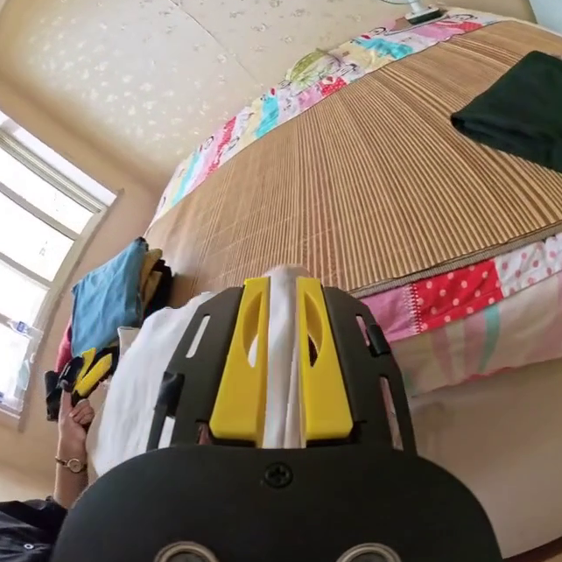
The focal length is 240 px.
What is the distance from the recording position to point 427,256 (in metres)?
0.272

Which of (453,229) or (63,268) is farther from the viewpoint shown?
(63,268)

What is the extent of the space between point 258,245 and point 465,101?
544 millimetres

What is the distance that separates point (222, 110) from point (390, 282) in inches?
69.97

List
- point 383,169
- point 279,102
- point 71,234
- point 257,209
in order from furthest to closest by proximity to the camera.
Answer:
point 71,234, point 279,102, point 257,209, point 383,169

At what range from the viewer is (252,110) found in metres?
1.306

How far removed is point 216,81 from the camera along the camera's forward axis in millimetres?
1295

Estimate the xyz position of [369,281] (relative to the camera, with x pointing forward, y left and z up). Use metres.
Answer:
(0.307, -0.116, 0.000)

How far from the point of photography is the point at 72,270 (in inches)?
51.47

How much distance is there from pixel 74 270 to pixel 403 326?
1884 mm

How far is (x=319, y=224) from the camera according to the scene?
0.433 meters

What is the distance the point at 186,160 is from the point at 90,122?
96.2cm

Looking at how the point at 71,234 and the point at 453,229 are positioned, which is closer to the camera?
the point at 453,229

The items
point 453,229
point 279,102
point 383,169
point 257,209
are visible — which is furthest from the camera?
point 279,102

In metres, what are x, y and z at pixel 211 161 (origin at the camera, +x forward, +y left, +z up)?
(1.228, 0.381, 0.658)

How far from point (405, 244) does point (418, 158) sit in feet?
0.622

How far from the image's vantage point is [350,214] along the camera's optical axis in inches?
15.48

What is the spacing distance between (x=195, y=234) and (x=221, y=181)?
0.261 m

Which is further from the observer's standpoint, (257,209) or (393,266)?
(257,209)

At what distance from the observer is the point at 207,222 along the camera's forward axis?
777 millimetres

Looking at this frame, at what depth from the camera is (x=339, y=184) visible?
1.501 ft

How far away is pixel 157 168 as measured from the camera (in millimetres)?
1859

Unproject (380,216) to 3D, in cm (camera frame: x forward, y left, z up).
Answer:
(35.1, -15.2, 9.9)
